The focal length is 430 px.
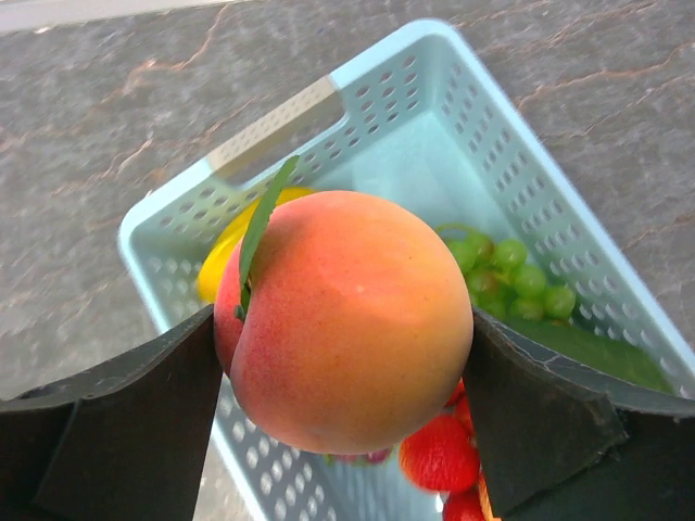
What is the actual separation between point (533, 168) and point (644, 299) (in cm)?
7.6

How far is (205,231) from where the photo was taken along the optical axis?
0.268 meters

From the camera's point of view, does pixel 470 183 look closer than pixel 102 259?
Yes

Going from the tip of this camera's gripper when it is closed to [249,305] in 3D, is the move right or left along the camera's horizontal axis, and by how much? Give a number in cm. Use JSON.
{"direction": "left", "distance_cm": 2.3}

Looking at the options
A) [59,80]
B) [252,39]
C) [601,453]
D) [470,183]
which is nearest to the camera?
[601,453]

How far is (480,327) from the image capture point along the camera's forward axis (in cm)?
12.4

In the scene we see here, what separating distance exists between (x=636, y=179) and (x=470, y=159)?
0.108 metres

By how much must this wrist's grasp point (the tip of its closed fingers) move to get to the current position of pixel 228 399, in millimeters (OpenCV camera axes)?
(-63, 58, 80)

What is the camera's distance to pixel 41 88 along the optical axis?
0.347m

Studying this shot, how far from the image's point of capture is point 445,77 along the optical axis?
9.10 inches

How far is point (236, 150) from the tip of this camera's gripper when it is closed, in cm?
11.6

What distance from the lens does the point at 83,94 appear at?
13.38 inches

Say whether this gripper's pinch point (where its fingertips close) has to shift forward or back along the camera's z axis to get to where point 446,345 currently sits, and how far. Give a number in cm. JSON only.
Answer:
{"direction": "back", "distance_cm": 4.7}

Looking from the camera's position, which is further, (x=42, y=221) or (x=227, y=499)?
(x=42, y=221)

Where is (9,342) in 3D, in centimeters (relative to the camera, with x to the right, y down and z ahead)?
(-26.4, 6.3, 32.8)

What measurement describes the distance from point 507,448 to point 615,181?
0.769 ft

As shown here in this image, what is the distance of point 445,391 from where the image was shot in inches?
4.23

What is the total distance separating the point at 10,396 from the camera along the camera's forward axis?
322 mm

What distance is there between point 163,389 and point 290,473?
0.177m

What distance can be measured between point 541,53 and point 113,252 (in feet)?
1.116

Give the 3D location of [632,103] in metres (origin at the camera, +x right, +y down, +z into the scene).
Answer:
(0.186, -0.103, 0.273)

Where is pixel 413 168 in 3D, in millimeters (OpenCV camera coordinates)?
(44, -63, 286)

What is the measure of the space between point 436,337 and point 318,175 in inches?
7.98

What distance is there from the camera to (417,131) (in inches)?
11.15

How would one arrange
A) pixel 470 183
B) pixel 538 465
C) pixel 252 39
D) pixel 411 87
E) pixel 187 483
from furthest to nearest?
pixel 252 39
pixel 470 183
pixel 411 87
pixel 187 483
pixel 538 465

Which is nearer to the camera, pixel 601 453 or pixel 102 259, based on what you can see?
pixel 601 453

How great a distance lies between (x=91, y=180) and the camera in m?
0.330
